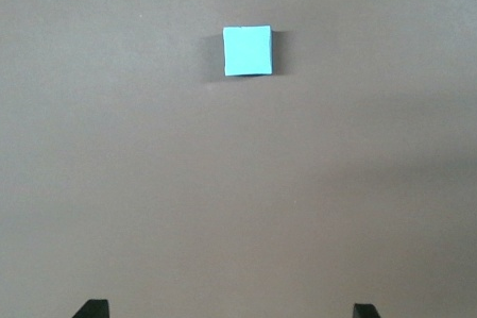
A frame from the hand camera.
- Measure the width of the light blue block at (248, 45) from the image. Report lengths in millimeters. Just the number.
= 59
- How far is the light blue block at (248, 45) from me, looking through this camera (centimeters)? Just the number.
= 51.9
